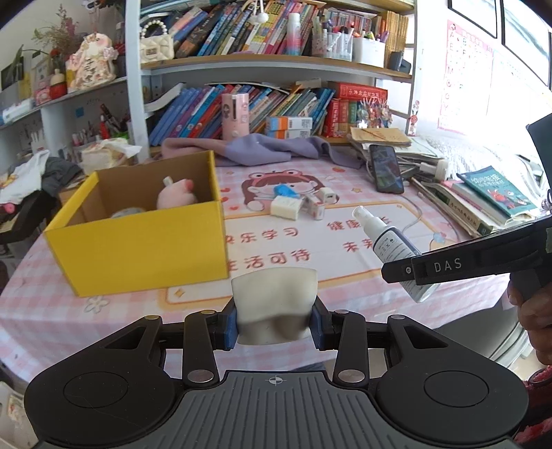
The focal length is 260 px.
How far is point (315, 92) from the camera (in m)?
0.837
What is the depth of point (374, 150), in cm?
65.3
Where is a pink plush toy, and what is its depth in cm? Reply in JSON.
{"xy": [177, 193], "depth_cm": 40.5}
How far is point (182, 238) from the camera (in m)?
0.291
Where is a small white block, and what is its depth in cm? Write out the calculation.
Location: (282, 206)
Edge pixels: (270, 204), (300, 209)
Size in pixels = sqrt((300 - 270)^2 + (209 - 204)^2) = 30 px
Actual size ≈ 5.5 cm
Distance = focal length * actual size / size in pixels = 260 * 5.5 / 30 = 47.7 cm
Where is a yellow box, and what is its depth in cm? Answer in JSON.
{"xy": [154, 248], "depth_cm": 28.7}
